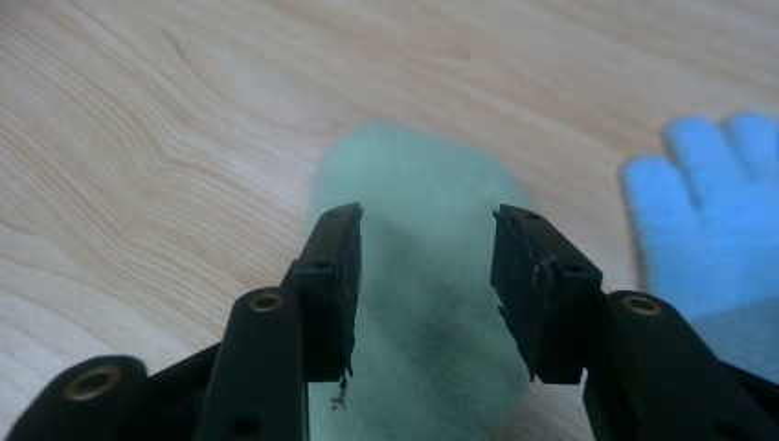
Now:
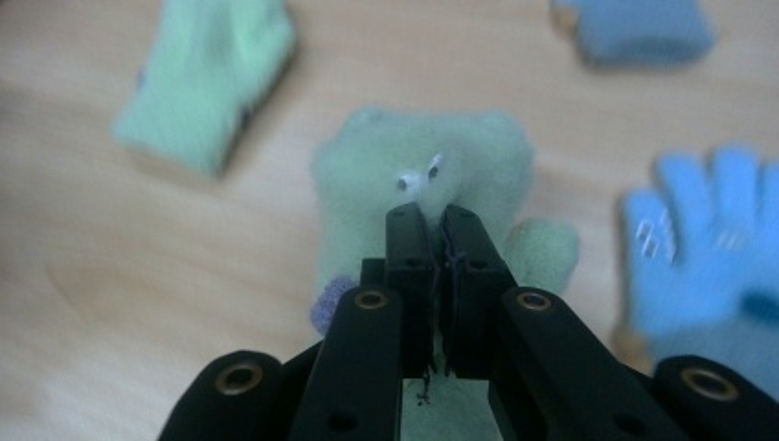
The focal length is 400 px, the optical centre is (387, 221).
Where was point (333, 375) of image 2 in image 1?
on the gripper
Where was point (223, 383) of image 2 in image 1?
on the gripper
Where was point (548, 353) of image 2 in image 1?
on the gripper
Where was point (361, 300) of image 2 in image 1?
on the gripper
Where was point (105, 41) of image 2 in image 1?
out of view
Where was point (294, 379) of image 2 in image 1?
on the gripper
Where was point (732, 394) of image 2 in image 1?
on the gripper
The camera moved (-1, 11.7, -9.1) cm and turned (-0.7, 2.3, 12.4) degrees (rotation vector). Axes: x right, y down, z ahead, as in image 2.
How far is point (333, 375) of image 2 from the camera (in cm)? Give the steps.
Match in image 1: it moves with the camera, so can't triangulate
Depth by eye ≈ 5.3 cm
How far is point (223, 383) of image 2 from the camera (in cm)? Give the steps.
Match in image 1: it moves with the camera, so can't triangulate
Depth by eye ≈ 5.6 cm
